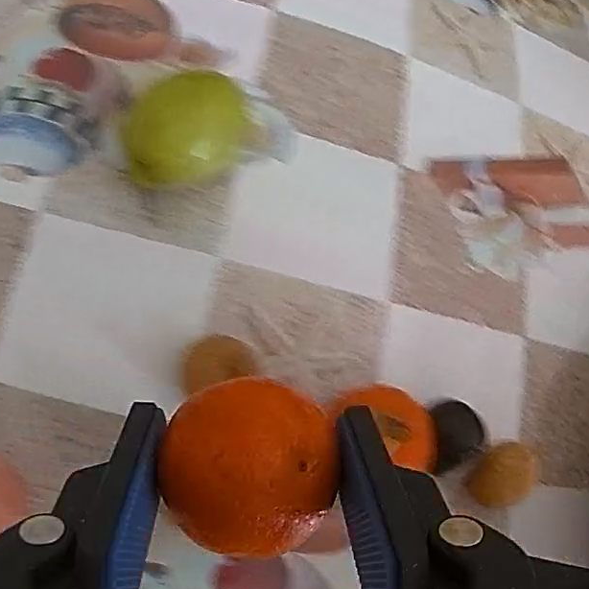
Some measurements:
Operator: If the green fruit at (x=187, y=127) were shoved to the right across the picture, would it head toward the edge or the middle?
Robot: the middle
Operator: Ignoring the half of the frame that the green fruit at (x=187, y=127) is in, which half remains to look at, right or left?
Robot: right
